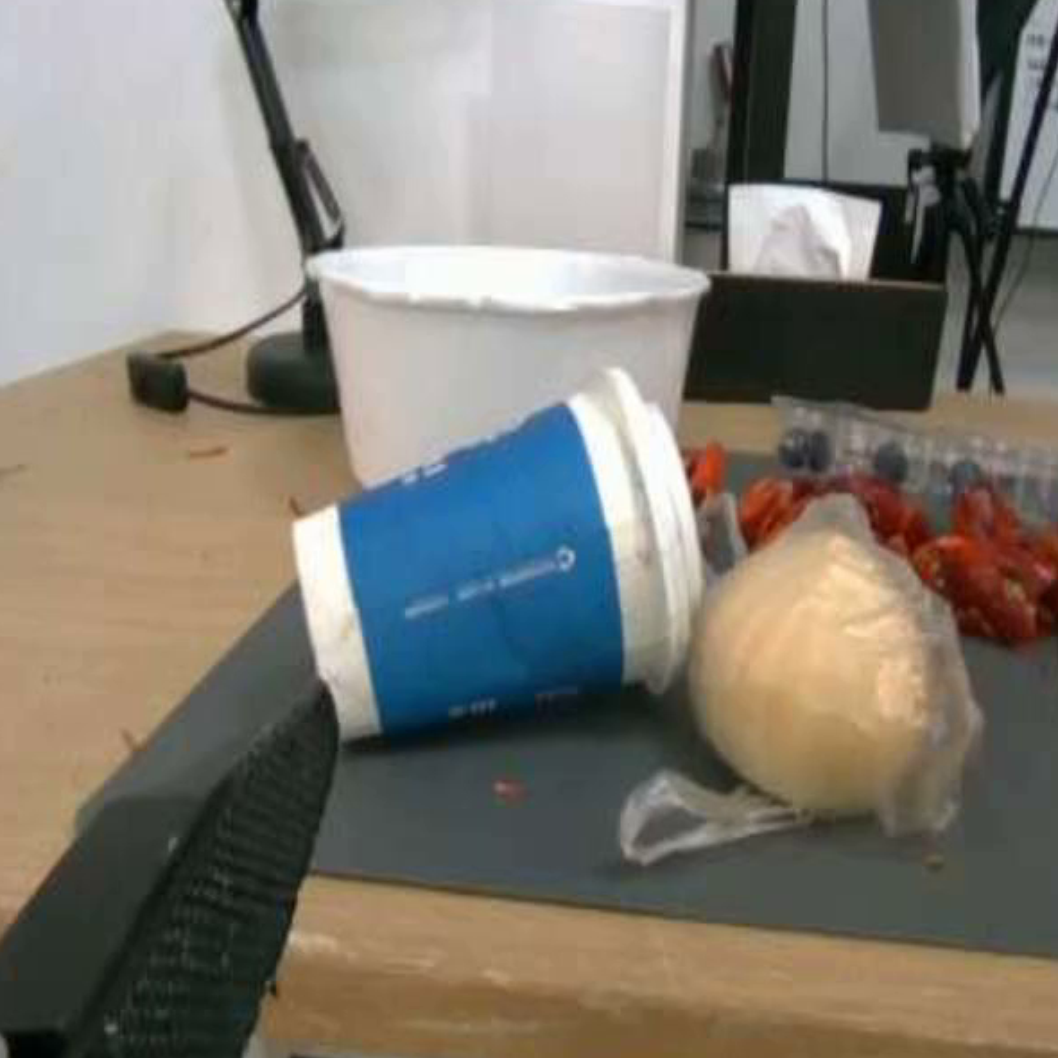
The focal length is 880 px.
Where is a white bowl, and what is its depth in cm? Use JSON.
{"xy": [456, 339], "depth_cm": 41.1}
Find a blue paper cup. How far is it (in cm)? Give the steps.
Pixel: (522, 572)
Opposite edges: (301, 590), (693, 520)
Size in pixels = sqrt((693 - 301)^2 + (590 - 520)^2) = 398 px
Actual size: about 12.5 cm
Distance from the camera = focal length * actual size / size in pixels = 880 * 12.5 / 398 = 27.6 cm
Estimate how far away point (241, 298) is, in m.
0.85
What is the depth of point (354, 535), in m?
0.28
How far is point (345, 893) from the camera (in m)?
0.23
